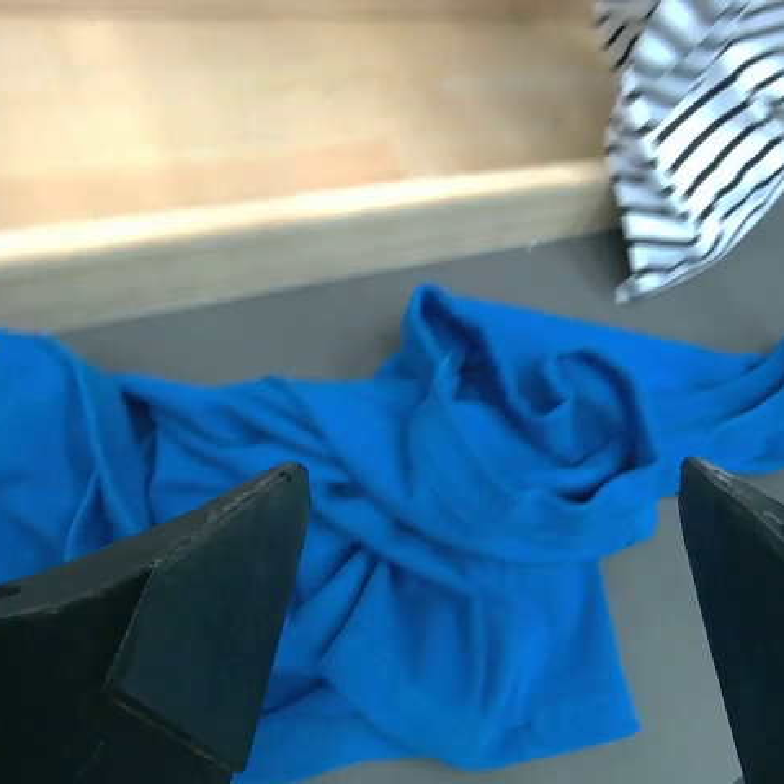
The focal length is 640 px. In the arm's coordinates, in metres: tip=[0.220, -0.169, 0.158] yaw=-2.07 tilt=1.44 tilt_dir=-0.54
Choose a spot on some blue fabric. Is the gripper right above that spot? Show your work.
Blue fabric: pixel (508, 453)
Where the gripper would land: (401, 599)
Offset right in the picture: about 0.042 m
Offset up in the picture: about 0.066 m
Picture right, in the arm's axes = (cos(yaw), sin(yaw)) = (cos(-2.07), sin(-2.07)) = (-0.479, -0.878)
Picture up, in the arm's axes = (-sin(yaw), cos(yaw)) = (0.878, -0.479)
Move = offset right * picture right + offset up * picture up = 0.042 * (-0.479, -0.878) + 0.066 * (0.878, -0.479) = (0.038, -0.068) m
Target = tip + move = (0.220, -0.169) + (0.038, -0.068) = (0.258, -0.237) m
Length of the move = sqrt(0.038^2 + (-0.068)^2) = 0.078 m
Lined up (within 0.02 m)? 0.078 >= 0.02, so no
